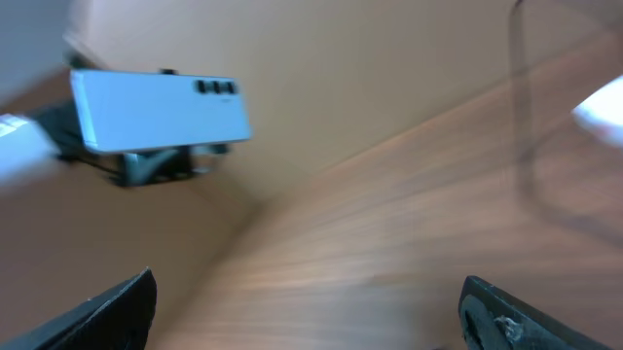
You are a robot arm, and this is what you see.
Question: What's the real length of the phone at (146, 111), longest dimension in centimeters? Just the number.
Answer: 14.0

